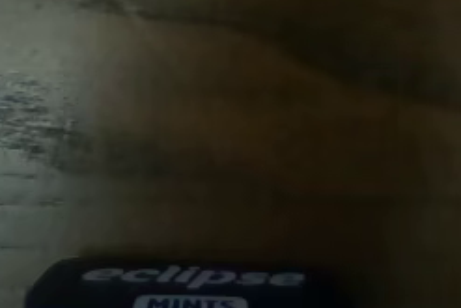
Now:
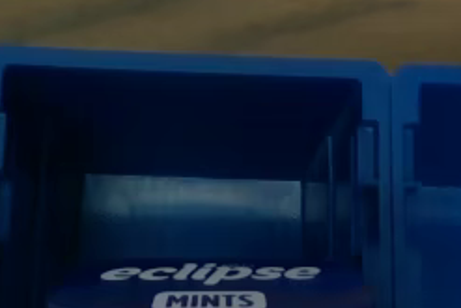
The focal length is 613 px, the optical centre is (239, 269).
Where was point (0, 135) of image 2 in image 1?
out of view
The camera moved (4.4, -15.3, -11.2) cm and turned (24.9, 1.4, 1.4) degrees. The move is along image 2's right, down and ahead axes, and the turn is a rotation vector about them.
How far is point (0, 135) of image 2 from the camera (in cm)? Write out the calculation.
Same point in image 1: out of view, so can't triangulate
Depth ≈ 14.3 cm
